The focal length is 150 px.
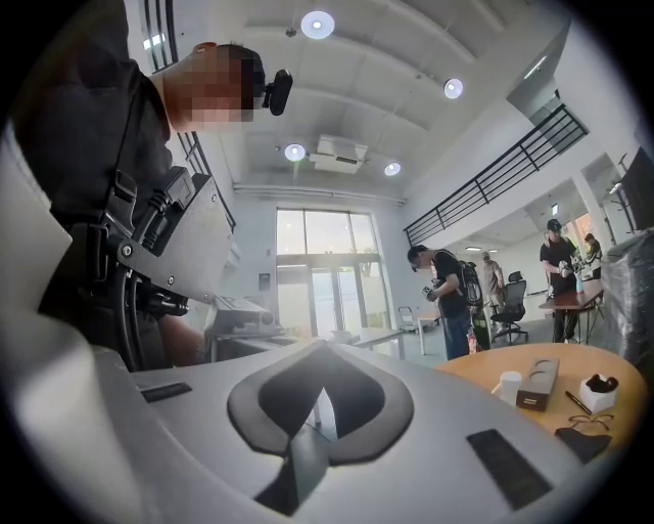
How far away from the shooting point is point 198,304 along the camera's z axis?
3.935m

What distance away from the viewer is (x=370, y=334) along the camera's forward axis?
2.518 metres

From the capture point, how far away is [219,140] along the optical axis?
11.352 feet

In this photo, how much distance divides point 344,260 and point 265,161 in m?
5.555

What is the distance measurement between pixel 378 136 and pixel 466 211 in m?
4.643

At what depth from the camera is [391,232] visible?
7482 mm

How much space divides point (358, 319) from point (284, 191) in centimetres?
620.4

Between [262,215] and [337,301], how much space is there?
472.7 centimetres

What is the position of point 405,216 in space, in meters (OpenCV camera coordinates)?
(4.291, -2.354, 7.673)

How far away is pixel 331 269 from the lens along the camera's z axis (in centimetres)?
647.9

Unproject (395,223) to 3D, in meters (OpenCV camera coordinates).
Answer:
(3.749, -1.943, 7.746)

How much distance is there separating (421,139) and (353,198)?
14.021ft

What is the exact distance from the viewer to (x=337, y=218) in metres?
7.359

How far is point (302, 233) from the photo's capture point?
6594 millimetres

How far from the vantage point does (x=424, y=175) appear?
19.807ft

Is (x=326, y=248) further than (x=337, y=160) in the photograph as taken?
Yes

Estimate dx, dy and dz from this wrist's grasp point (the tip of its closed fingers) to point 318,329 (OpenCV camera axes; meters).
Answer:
(-0.290, 2.597, 5.504)

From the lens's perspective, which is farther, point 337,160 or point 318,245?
point 318,245

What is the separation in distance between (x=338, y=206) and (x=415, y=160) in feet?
14.995

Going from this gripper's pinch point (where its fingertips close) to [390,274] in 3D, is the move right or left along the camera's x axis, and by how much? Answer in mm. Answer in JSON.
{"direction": "right", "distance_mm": 2962}

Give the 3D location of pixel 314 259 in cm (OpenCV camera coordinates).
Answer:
(-49.4, -1.7, 640.0)

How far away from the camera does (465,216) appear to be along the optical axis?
14.652 ft

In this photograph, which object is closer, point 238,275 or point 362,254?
point 238,275

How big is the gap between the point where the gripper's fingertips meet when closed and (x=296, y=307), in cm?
591.0

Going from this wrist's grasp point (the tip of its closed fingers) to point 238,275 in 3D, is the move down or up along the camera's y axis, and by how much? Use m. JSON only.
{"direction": "down", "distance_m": 0.514}
